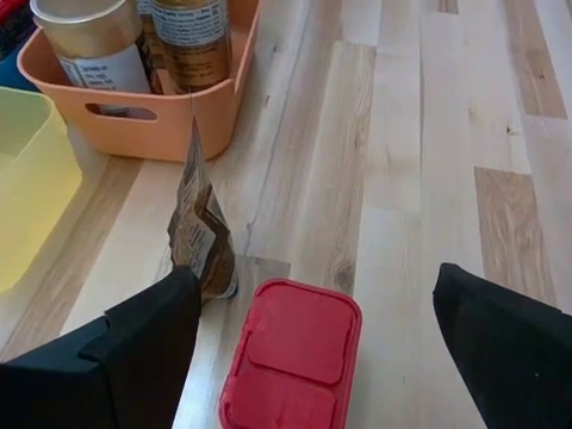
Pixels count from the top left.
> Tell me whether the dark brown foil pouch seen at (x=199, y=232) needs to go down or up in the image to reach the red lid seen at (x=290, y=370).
down
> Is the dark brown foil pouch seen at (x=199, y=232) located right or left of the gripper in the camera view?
left
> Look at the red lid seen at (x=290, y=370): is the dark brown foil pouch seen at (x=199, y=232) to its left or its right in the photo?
left
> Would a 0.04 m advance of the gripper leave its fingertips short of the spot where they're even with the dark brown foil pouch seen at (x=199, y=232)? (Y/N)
Y
